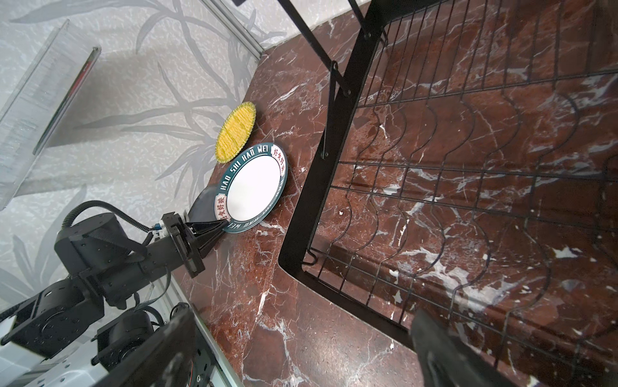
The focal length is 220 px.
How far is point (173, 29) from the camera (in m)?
0.611
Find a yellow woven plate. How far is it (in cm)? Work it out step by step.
Location: (236, 131)
Edges: (219, 162), (251, 102)
Apparent span = √((251 - 219)² + (162 - 102)²) = 68 px
Actual span ≈ 18.1 cm
Depth = focal length × actual span / apparent span = 220 × 18.1 / 68 = 58.6 cm
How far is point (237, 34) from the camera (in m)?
0.713
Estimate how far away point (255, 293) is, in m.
0.390
